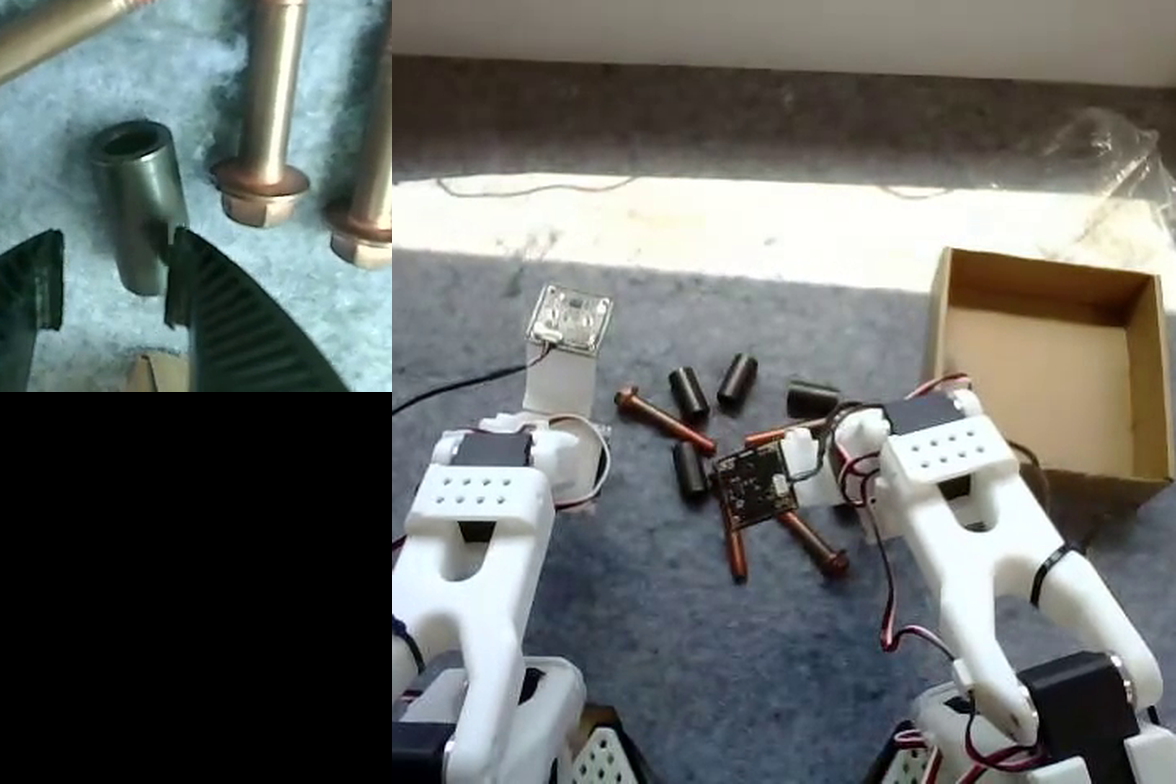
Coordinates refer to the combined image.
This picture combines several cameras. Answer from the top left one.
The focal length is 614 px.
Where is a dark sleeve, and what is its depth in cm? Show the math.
Pixel: (139, 197)
Edge pixels: (125, 121), (160, 294)
Size in the image = sqrt((160 - 125)**2 + (294 - 121)**2) = 177 px
Physical size ~ 3.8 cm
Depth = focal length * physical size / size in the image = 614 * 3.8 / 177 = 13.2 cm
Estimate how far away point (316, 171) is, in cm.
14.0
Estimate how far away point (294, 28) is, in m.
0.12
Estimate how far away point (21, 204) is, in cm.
13.4
